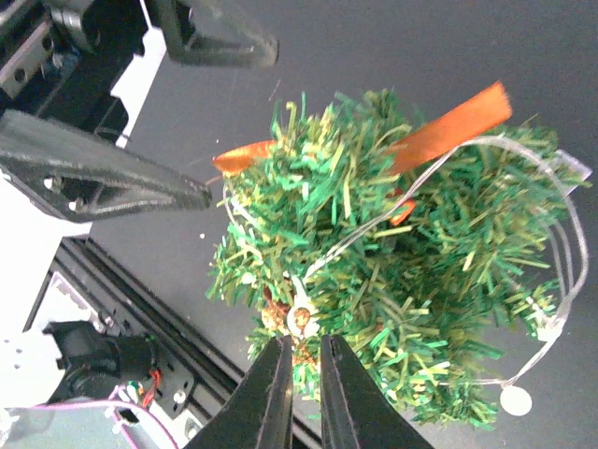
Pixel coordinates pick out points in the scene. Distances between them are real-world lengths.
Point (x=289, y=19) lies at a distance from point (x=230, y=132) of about 6.9 in.
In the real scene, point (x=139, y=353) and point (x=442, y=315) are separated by 17.6 in, point to point.
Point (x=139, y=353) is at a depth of 19.2 in.
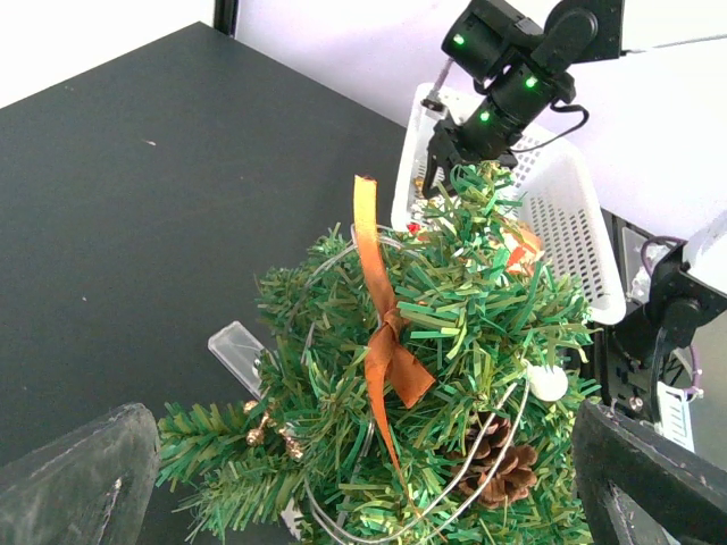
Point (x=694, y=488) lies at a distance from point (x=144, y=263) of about 17.7 in.
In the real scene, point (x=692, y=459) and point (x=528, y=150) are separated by 25.5 in, point to point.
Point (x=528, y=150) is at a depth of 25.6 in.
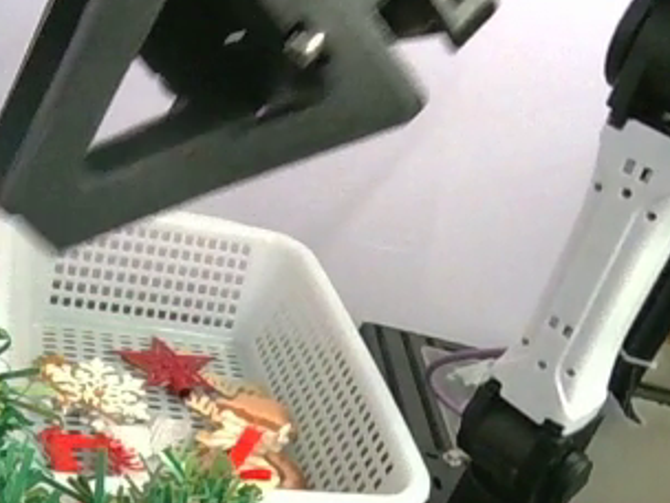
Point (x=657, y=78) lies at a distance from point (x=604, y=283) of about 4.7 in.
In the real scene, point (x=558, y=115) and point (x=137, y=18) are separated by 28.8 in, point to point.
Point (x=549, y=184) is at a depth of 34.3 in.
